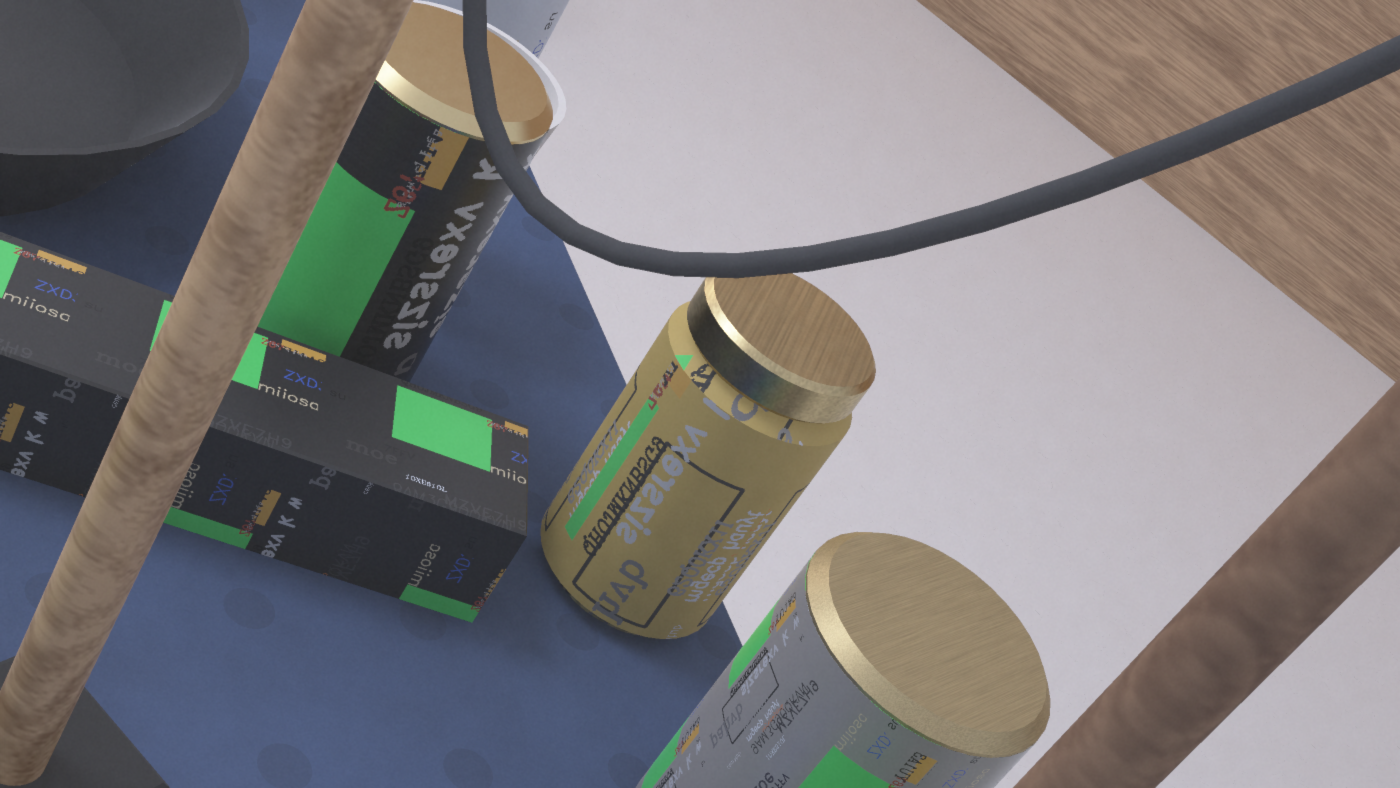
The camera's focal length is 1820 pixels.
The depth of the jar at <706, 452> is 0.532 m.
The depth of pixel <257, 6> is 0.759 m.
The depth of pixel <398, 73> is 0.517 m.
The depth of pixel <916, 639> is 0.460 m.
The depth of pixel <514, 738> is 0.522 m.
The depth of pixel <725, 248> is 2.173 m.
